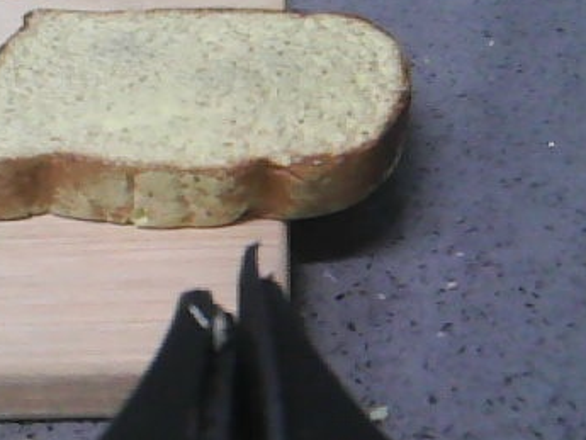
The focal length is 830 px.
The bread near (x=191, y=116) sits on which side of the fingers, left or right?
left
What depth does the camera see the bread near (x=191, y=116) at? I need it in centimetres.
24.8 cm
